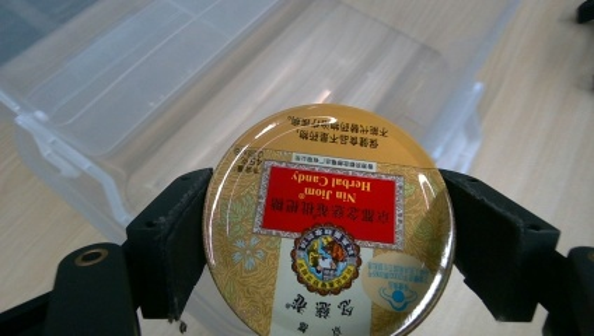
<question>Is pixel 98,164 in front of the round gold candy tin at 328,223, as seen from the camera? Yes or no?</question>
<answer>No</answer>
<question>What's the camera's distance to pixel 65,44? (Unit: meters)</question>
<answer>Depth: 0.311 m.</answer>
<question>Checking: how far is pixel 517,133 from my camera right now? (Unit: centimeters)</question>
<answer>It's about 28.6 cm away.</answer>
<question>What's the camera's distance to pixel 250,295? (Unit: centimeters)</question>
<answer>Roughly 7.1 cm.</answer>
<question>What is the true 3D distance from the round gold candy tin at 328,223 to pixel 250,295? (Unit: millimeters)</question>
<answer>It's about 25 mm.</answer>
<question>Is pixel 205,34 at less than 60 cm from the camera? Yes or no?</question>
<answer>Yes</answer>
